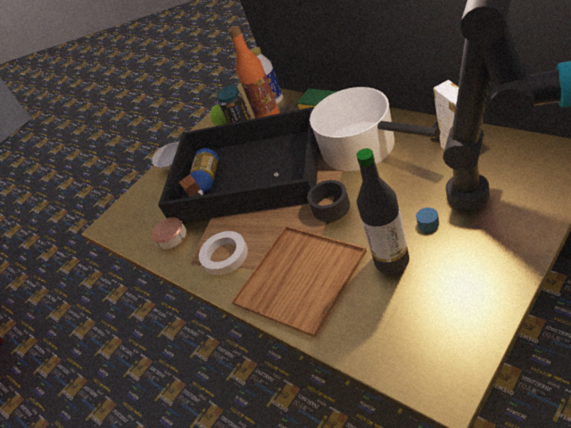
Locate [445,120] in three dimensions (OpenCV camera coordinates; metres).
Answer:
(0.369, -0.215, 1.260)

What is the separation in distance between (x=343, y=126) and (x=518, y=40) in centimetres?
48.1

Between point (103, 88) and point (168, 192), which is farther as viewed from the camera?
point (103, 88)

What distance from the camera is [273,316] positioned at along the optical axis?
1149 millimetres

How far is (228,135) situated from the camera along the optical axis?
1.590 m

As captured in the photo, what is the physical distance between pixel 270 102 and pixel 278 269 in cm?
58.3

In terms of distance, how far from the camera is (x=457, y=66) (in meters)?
1.458

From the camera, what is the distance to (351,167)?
1.382 metres

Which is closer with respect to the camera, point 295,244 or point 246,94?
point 295,244

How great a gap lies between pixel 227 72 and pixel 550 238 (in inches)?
96.97

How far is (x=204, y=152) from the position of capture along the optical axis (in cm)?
152.0

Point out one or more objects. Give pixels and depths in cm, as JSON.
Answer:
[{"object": "cube", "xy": [189, 185], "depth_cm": 140.6}]

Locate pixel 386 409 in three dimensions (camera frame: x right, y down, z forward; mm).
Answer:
(291, 562, 1568)

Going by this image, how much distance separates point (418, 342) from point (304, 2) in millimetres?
1074

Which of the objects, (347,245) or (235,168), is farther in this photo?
(235,168)

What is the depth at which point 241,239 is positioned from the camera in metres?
1.305

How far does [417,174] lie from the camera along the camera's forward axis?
1.315 m

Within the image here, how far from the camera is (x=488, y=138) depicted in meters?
1.328
